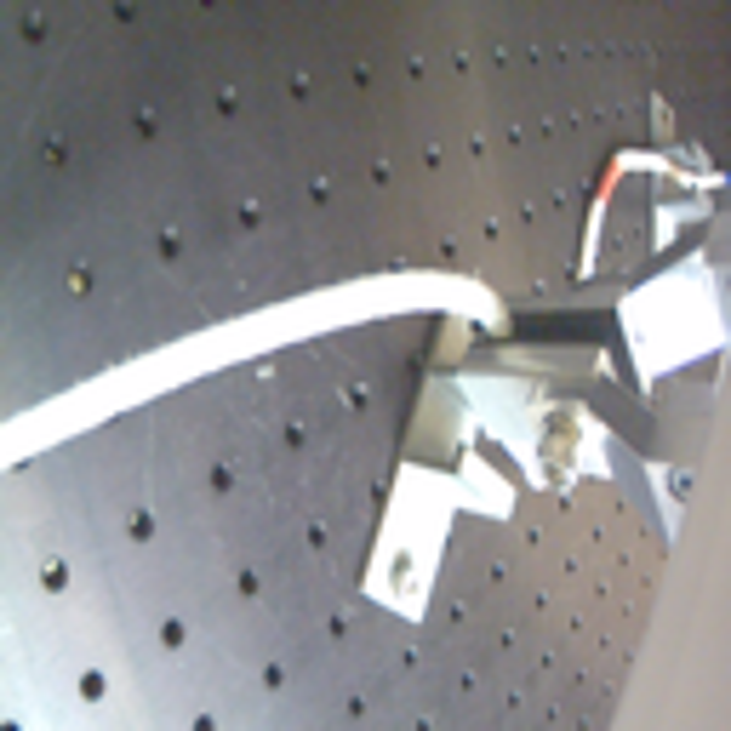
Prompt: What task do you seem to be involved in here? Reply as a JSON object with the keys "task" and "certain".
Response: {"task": "handling or routing a white cable at a metal fixture", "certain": false}

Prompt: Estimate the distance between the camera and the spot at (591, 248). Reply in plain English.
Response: Estimated at 25.4 centimetres.

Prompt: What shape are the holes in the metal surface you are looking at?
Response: Small and round

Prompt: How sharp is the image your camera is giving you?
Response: Blurry and low-resolution

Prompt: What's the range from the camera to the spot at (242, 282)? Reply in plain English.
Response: About 15.9 centimetres from the camera.

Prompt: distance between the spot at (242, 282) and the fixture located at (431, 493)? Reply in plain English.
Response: Roughly 8.3 centimetres in a straight line.

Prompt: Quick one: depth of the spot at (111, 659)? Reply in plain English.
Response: Roughly 13.6 centimetres from the viewpoint.

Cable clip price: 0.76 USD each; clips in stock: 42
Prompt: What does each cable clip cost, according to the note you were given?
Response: Each cable clip costs 0.76 USD.

